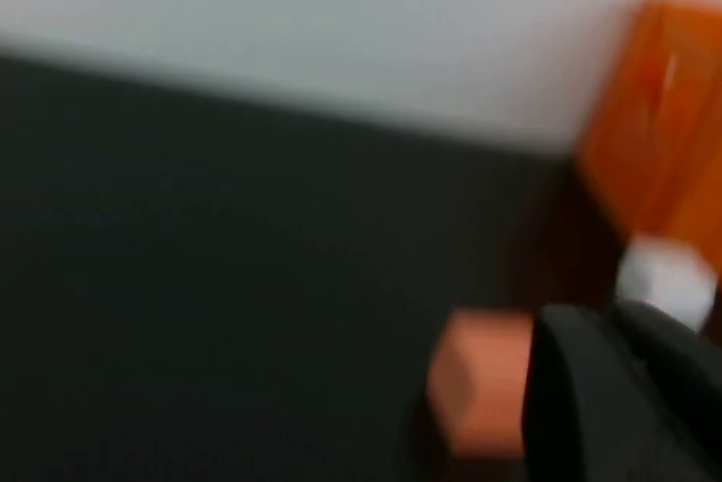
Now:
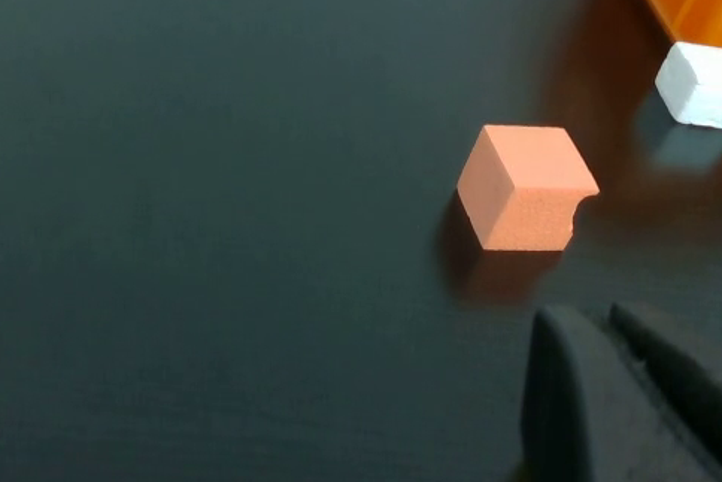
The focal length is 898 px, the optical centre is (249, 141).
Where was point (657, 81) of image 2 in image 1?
[618, 281]
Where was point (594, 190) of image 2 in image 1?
hidden
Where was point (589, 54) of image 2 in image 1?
[548, 258]
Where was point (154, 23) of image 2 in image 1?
[132, 217]
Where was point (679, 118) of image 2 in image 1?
hidden
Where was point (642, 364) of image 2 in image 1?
on the gripper
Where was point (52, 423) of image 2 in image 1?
out of view
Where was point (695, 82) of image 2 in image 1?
[649, 291]
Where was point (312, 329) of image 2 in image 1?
out of view
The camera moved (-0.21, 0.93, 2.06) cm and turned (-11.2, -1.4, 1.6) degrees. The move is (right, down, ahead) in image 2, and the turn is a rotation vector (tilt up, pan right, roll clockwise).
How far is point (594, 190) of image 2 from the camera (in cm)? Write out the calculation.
In image 1: hidden, so can't triangulate
Depth ≈ 37.2 cm
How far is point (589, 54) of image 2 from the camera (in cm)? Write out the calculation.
In image 1: (548, 258)
Lens distortion: small
Without the rotation = (548, 258) rotated by (11.2, 1.4, -1.6) degrees = (572, 73)
Parallax in y = 73 − 54 = 19 px
Pixels from centre = 73 − 141 = -68 px
Depth = (focal length × move down − pixels from centre × move ahead) / parallax = (898 × 0.93 − (-68) × 2.06) / 19 = (835.14 − (-140.08)) / 19 = 975.22 / 19 = 51.3 cm
